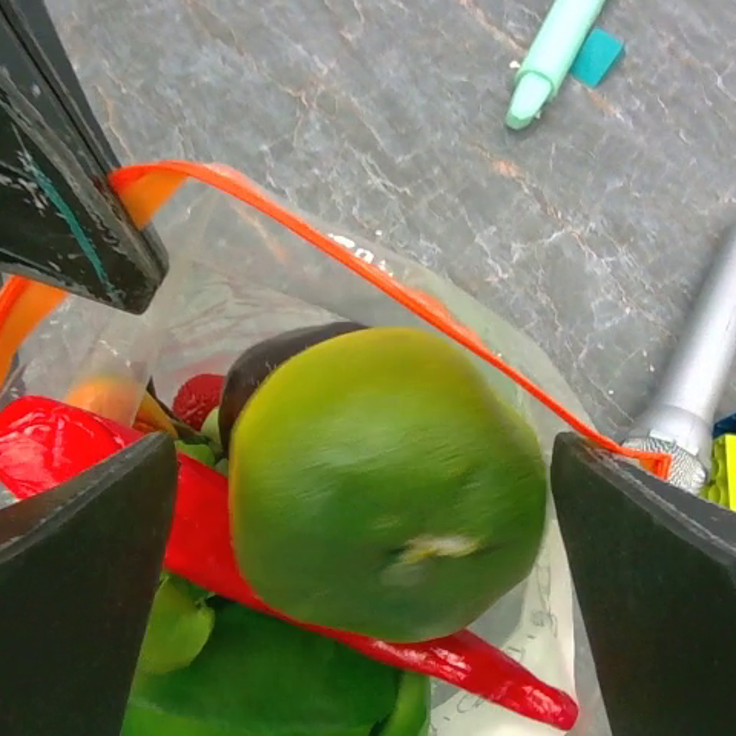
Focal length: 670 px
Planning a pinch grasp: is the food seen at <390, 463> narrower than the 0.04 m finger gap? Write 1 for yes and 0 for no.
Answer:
0
